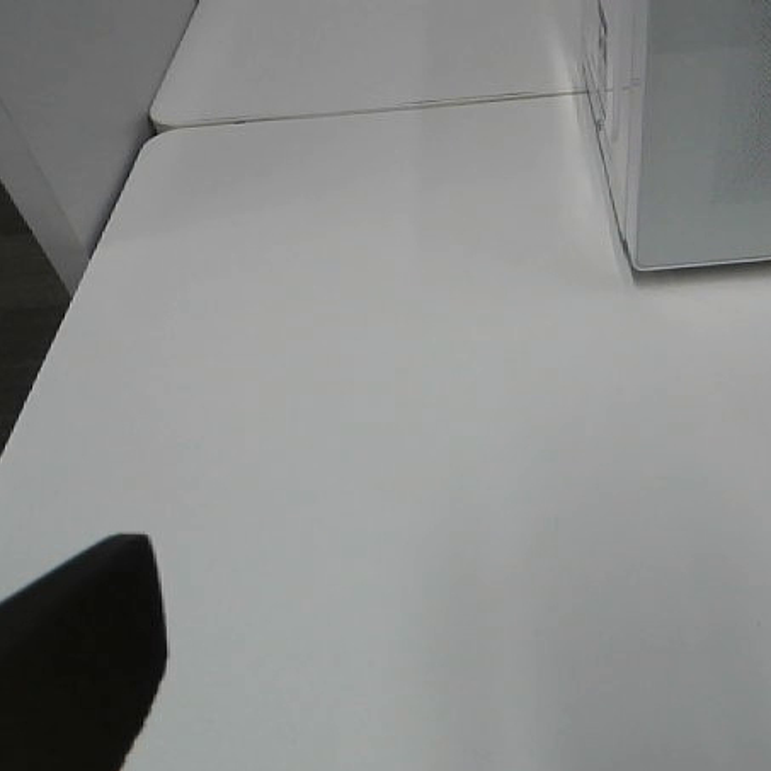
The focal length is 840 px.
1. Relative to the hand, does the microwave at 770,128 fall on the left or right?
Right
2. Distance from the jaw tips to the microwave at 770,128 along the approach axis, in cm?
36.1 centimeters
